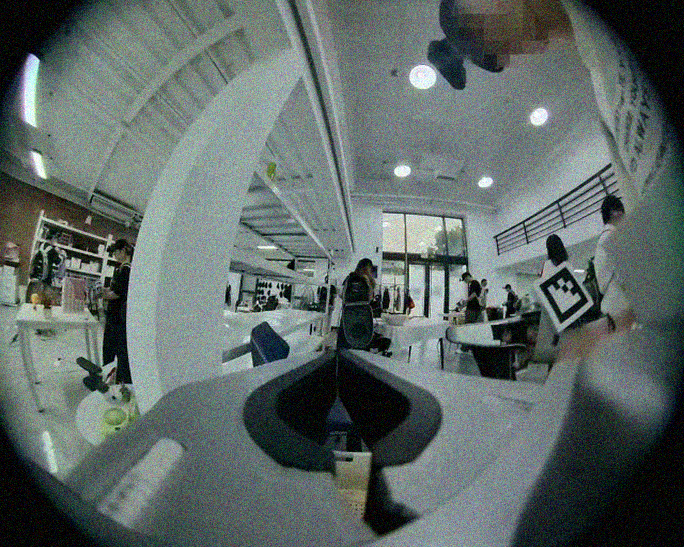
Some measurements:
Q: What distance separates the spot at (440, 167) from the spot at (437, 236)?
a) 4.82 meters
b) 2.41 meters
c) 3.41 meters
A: b
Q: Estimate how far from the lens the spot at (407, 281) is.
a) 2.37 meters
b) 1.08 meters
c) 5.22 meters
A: c
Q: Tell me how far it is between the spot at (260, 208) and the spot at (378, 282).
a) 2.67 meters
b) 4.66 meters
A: b
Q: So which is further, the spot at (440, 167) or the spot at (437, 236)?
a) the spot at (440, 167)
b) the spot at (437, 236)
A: b
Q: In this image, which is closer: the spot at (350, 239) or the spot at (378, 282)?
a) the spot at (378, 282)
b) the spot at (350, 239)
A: b
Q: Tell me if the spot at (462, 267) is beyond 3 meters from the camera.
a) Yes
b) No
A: a
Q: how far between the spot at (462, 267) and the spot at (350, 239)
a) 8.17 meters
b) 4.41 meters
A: b
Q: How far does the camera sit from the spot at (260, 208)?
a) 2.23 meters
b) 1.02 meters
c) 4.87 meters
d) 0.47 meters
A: b
